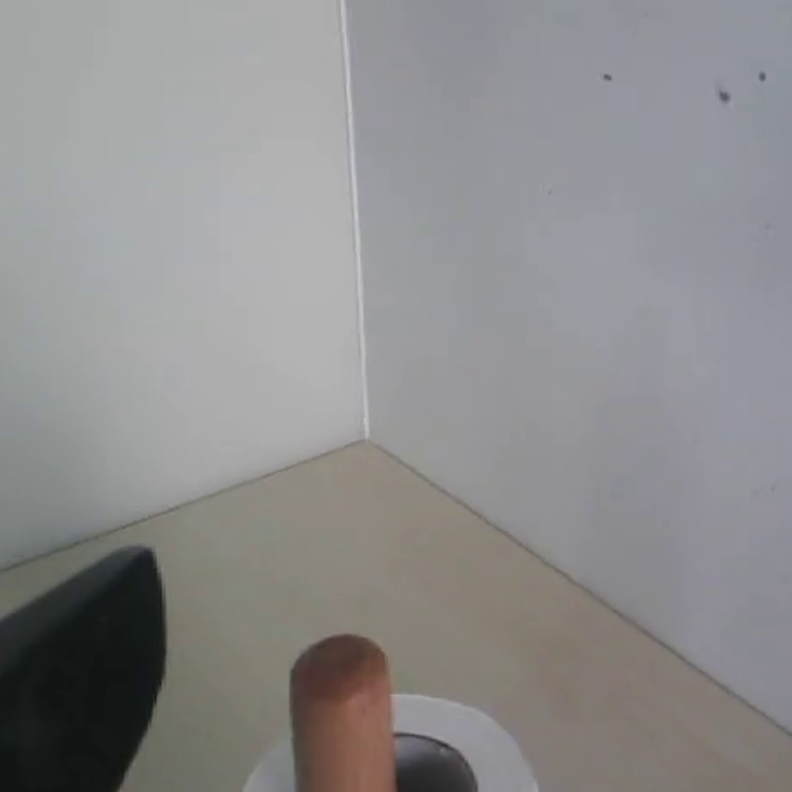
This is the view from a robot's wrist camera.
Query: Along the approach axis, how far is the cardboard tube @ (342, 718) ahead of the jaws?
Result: 0.065 meters.
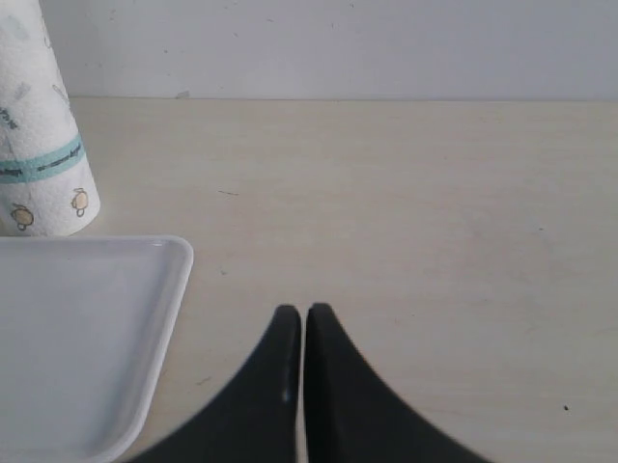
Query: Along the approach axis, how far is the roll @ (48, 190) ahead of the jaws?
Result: 0.279 meters.
